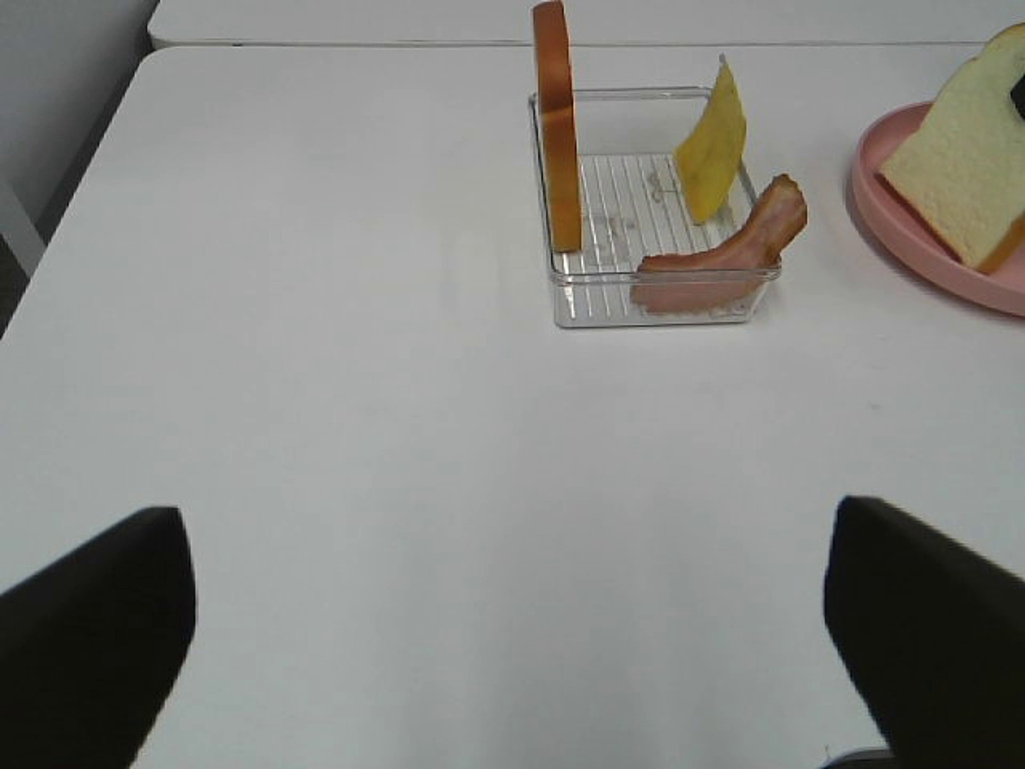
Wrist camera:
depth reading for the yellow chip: 54.4 cm
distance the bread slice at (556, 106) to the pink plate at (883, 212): 23.2 cm
